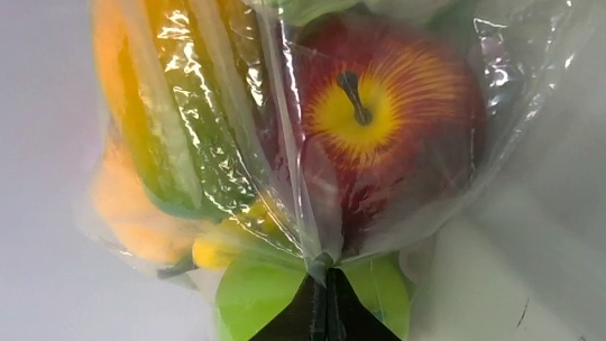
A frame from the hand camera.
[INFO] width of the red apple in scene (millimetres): 71
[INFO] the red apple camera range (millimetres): 137
